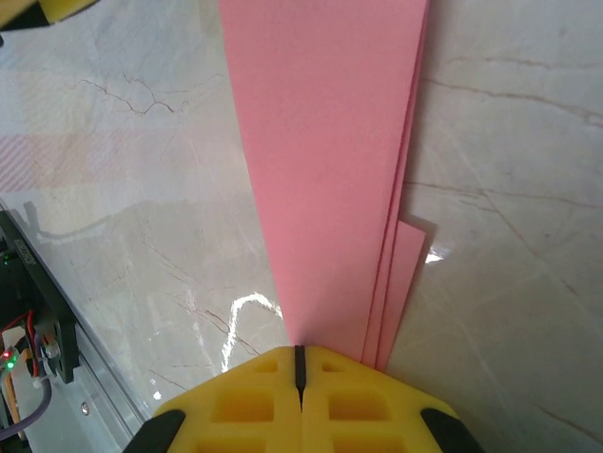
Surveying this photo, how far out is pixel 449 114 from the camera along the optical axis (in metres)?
0.060

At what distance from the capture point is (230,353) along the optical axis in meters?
0.122

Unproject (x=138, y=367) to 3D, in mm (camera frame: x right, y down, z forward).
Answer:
(-83, 72, 188)

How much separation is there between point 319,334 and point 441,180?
0.145 feet

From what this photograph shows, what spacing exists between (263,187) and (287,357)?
39 millimetres

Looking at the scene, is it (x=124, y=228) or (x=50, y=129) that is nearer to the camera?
(x=124, y=228)

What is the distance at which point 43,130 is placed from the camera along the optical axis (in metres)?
0.217

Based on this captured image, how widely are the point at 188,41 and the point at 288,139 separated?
49mm

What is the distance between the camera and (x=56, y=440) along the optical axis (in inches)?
16.75

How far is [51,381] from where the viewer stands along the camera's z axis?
1.170 ft

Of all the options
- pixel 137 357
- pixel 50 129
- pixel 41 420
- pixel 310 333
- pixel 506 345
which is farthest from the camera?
pixel 41 420

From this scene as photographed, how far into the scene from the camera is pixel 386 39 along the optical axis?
62 mm

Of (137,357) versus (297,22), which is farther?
(137,357)

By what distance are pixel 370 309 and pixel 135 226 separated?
115mm

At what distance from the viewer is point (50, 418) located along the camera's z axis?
0.420 meters

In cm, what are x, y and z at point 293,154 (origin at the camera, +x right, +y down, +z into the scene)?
(-0.2, -1.5, 8.0)

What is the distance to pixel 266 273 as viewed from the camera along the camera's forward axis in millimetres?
100

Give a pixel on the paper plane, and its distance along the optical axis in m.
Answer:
(324, 141), 0.073 m
